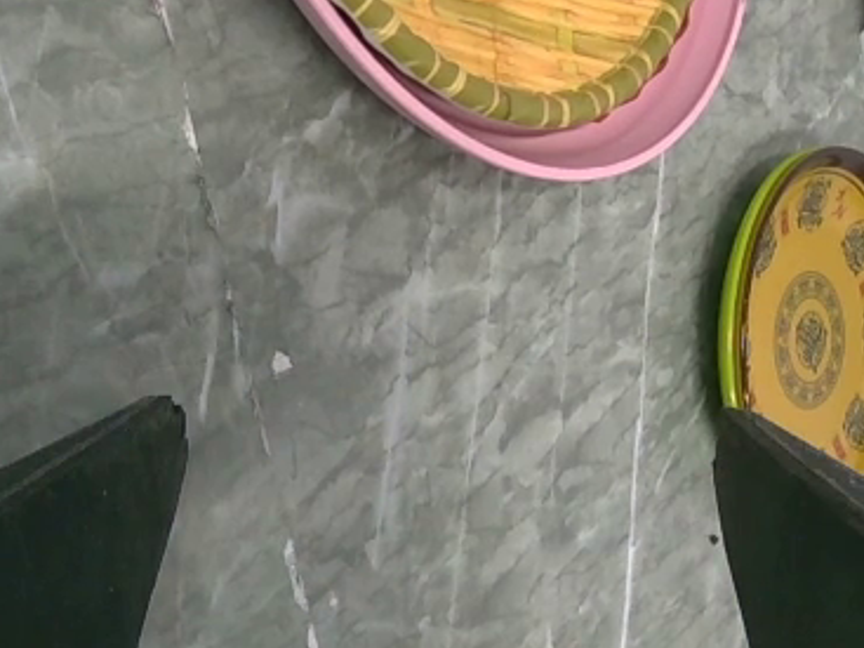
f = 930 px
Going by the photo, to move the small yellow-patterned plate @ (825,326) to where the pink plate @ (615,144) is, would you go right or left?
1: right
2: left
2

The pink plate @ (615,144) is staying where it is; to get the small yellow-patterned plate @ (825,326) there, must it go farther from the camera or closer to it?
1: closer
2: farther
1

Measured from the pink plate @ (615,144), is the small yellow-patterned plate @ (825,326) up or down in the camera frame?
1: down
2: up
1

